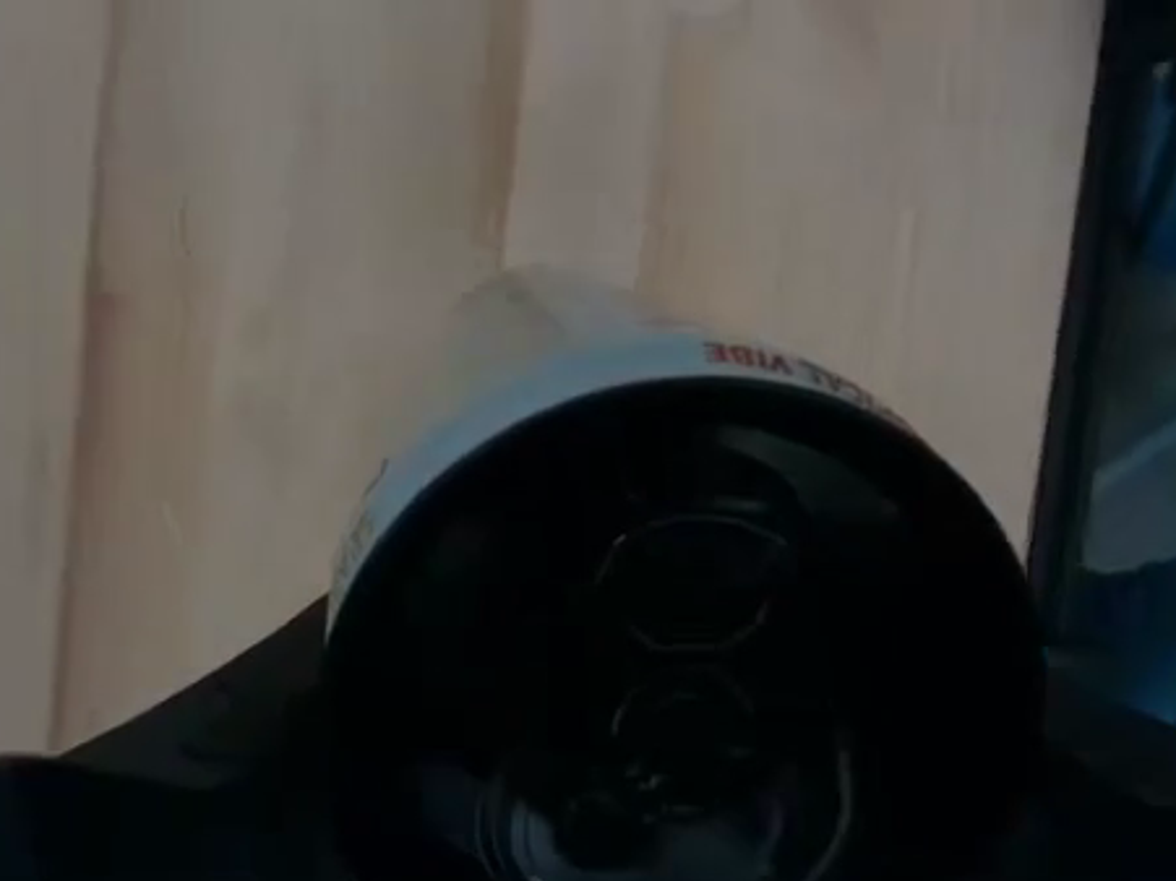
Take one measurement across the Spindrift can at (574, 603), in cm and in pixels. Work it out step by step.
Real size: about 5.8 cm
Edges: (329, 605), (1028, 601)
Size in the image = sqrt((1028 - 329)^2 + (605 - 601)^2) = 699 px
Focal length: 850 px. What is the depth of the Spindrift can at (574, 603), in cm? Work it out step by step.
Distance from the camera = focal length * real size / size in the image = 850 * 5.8 / 699 = 7.1 cm
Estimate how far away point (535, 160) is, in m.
0.287
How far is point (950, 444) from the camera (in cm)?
29.9
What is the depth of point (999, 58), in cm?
28.9
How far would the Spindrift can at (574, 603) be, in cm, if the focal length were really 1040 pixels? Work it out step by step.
Distance from the camera = focal length * real size / size in the image = 1040 * 5.8 / 699 = 8.6 cm
